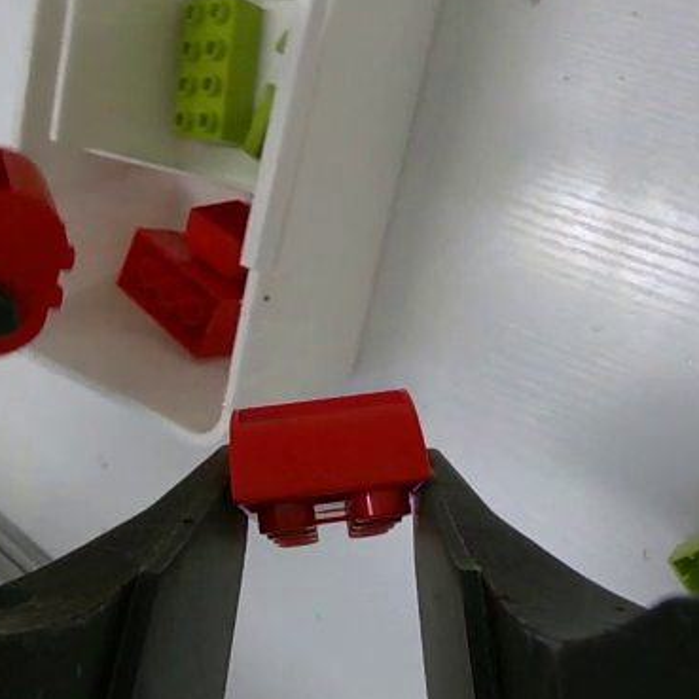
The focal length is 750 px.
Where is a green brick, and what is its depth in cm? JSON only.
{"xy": [222, 25], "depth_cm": 33.4}
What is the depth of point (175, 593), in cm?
8.7
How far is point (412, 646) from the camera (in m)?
0.334
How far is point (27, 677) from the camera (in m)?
0.050
